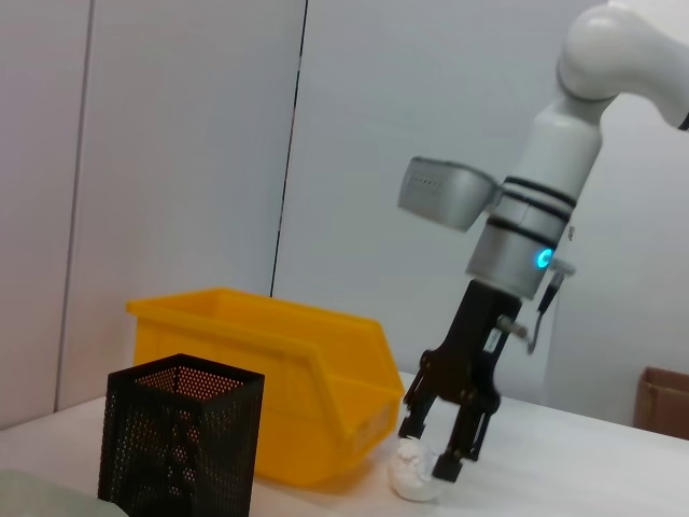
1. In three-dimensional space, how far apart are the paper ball at (415, 476) and point (120, 52) (inches)?
17.9
2. Which is nearest the camera out of point (317, 245) and the paper ball at (415, 476)?
paper ball at (415, 476)
3. How far does the camera sit from point (364, 251) (inches)?
36.2
4. Which is nearest the camera out of point (224, 387) and point (244, 355)?
point (224, 387)
5. I'd like the distance from the camera to point (451, 81). Use inches.
34.0
